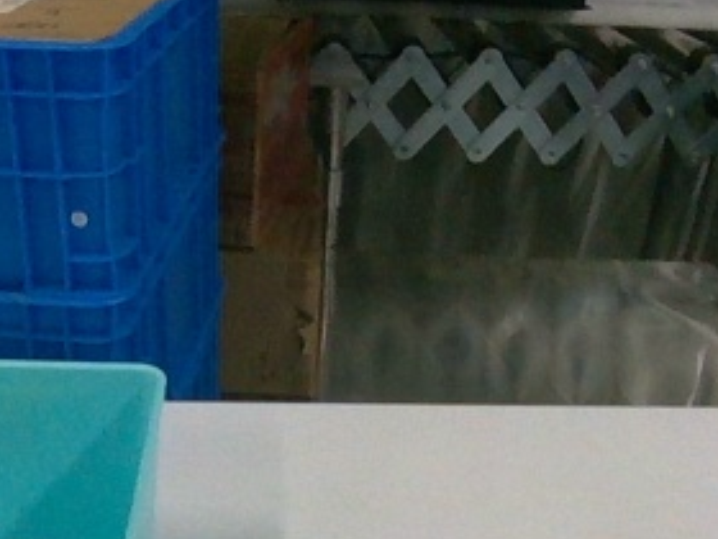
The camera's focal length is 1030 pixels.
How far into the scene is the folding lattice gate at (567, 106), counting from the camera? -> Around 159.0cm.
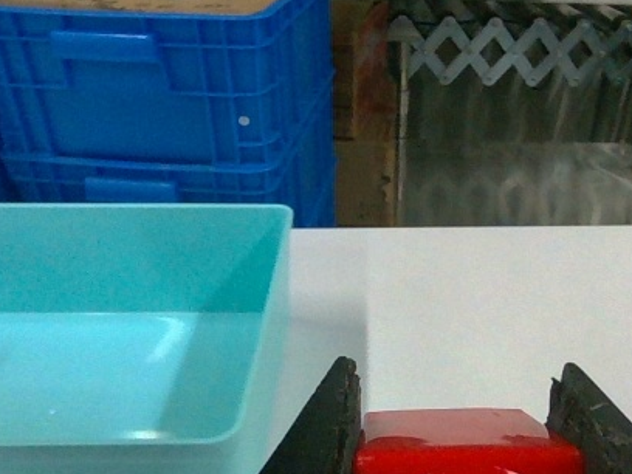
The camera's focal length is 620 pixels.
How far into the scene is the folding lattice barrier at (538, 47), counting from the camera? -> Around 148.6cm.
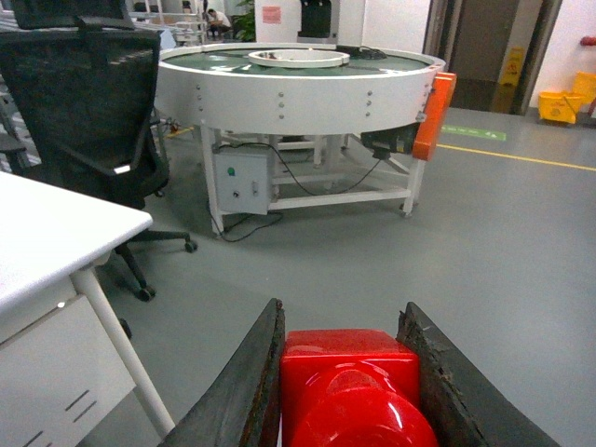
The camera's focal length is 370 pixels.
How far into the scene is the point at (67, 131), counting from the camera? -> Around 125.1cm.
